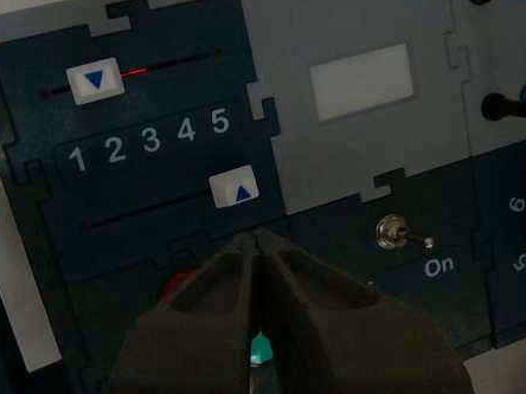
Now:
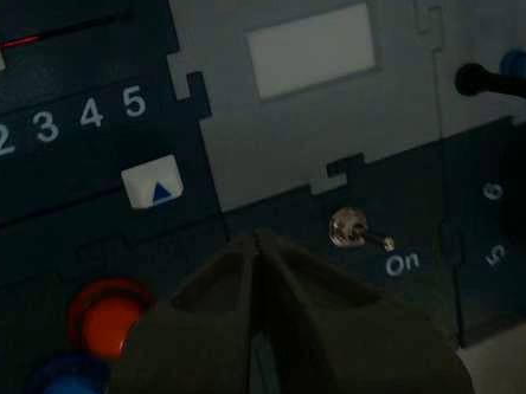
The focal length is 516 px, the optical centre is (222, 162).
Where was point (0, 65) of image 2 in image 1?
[121, 90]
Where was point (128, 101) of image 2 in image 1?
[215, 120]
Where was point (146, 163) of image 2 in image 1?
[229, 171]
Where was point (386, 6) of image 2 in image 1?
[422, 46]
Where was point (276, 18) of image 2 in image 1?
[333, 55]
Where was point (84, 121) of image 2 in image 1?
[181, 135]
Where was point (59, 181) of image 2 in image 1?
[159, 184]
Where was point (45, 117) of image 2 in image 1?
[151, 132]
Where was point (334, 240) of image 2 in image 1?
[380, 242]
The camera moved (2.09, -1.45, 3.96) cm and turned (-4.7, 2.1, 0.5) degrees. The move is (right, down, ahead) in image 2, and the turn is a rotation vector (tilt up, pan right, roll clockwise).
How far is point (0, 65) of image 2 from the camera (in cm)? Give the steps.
Match in image 1: (121, 90)
Lens distortion: small
Corrected for the turn = (121, 90) rotated by (4.7, -2.1, -0.5) degrees = (99, 46)
Parallax in x = 99 − 0 = 99 px
Pixels from centre = 99 − 222 = -123 px
Depth = (focal length × move right − pixels from centre × move ahead) / parallax = (516 × 2.09 − (-123) × 3.96) / 99 = (1078.44 − (-487.08)) / 99 = 1565.52 / 99 = 15.8 cm
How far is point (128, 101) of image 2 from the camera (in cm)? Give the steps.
Match in image 1: (215, 120)
Lens distortion: small
Corrected for the turn = (215, 120) rotated by (4.7, -2.1, -0.5) degrees = (195, 77)
Parallax in x = 195 − 128 = 67 px
Pixels from centre = 195 − 222 = -27 px
Depth = (focal length × move right − pixels from centre × move ahead) / parallax = (516 × 2.09 − (-27) × 3.96) / 67 = (1078.44 − (-106.92)) / 67 = 1185.36 / 67 = 17.7 cm
